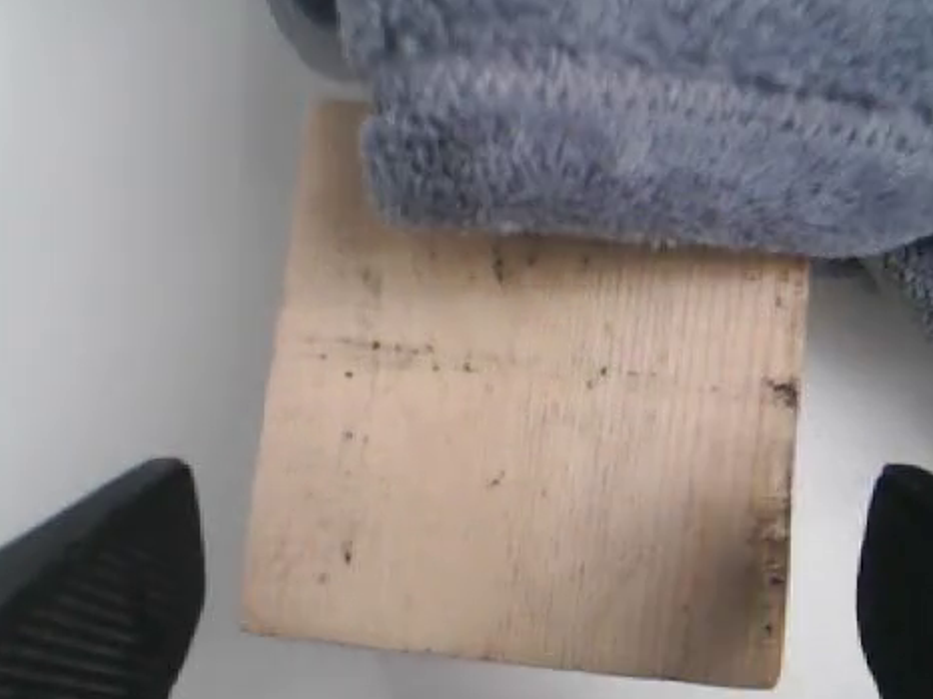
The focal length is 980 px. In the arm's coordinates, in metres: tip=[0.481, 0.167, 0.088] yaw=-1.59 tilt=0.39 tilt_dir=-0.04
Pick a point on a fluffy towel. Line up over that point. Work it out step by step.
Fluffy towel: pixel (883, 67)
Going straight down, the gripper lands at: (529, 577)
Gap right in the picture: about 0.044 m
Gap up in the picture: about 0.066 m
Picture right, in the arm's axes = (cos(yaw), sin(yaw)) = (cos(-1.59), sin(-1.59)) = (-0.019, -1.000)
Picture up, in the arm's axes = (-sin(yaw), cos(yaw)) = (1.000, -0.019)
Move = gap right * picture right + gap up * picture up = 0.044 * (-0.019, -1.000) + 0.066 * (1.000, -0.019) = (0.065, -0.045) m
Target = tip + move = (0.481, 0.167) + (0.065, -0.045) = (0.546, 0.122) m
Distance to move = sqrt(0.065^2 + (-0.045)^2) = 0.079 m
Lined up before the move (within 0.02 m)? 0.079 >= 0.02, so no
